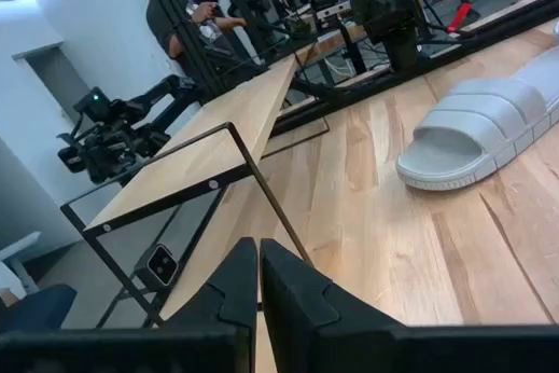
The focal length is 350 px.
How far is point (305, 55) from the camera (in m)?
1.639
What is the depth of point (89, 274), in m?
3.023
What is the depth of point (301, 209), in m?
0.474
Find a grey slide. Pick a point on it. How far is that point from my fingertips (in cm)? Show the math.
Where the fingertips would meet: at (265, 251), depth: about 10.9 cm
Grey slide: at (493, 114), depth: about 32.6 cm
Ahead = object depth - fingertip depth = 32.6 - 10.9 = 21.7 cm
Right of the fingertips: about 23.6 cm
Down from the fingertips: about -9.1 cm
Straight-line distance = sqrt(ahead^2 + right^2 + down^2) = sqrt(21.7^2 + 23.6^2 + (-9.1)^2) = 33.3 cm
